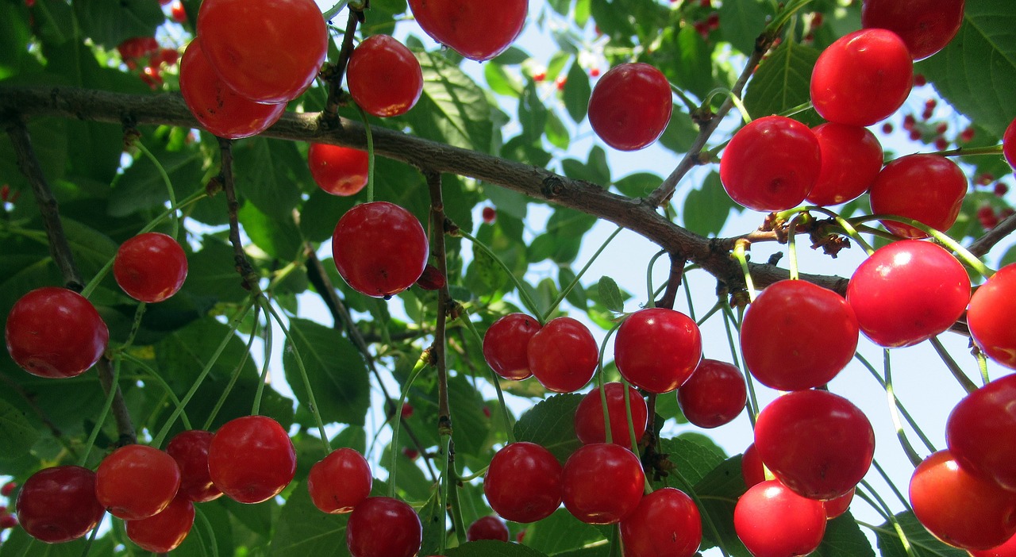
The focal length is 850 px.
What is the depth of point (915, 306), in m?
0.141
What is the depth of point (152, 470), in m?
0.180
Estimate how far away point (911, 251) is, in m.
0.144
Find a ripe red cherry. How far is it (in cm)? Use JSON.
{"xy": [907, 293], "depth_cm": 14.2}
